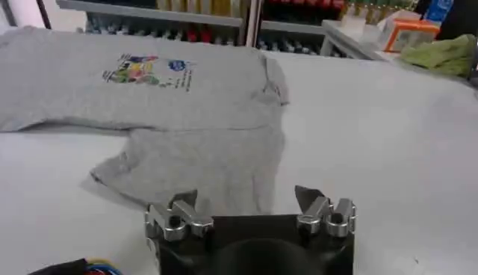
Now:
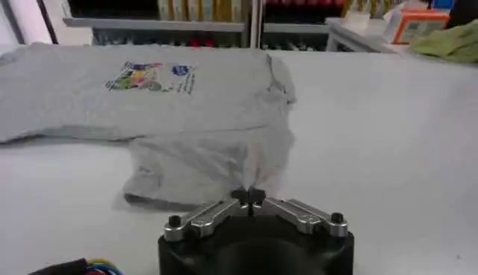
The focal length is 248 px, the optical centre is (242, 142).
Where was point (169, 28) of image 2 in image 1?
[166, 17]
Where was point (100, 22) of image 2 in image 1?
[95, 6]
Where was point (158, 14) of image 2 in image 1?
[156, 3]
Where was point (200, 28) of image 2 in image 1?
[197, 20]
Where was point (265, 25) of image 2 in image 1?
[263, 21]
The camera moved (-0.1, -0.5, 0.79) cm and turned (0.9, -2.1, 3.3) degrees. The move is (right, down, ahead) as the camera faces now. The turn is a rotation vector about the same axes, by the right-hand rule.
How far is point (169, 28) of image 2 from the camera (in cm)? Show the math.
Match in image 1: (166, 17)
Lens distortion: small
With the camera's turn undone = (166, 17) rotated by (-0.9, 2.1, -3.3) degrees = (170, 27)
Disparity in x = 170 − 169 = 1 px, too small to triangulate
Depth by eye ≈ 124.7 cm
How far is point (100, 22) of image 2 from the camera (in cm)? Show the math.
Match in image 1: (95, 6)
Lens distortion: small
With the camera's turn undone = (95, 6) rotated by (-0.9, 2.1, -3.3) degrees = (101, 22)
Disparity in x = 101 − 100 = 1 px, too small to triangulate
Depth by eye ≈ 118.9 cm
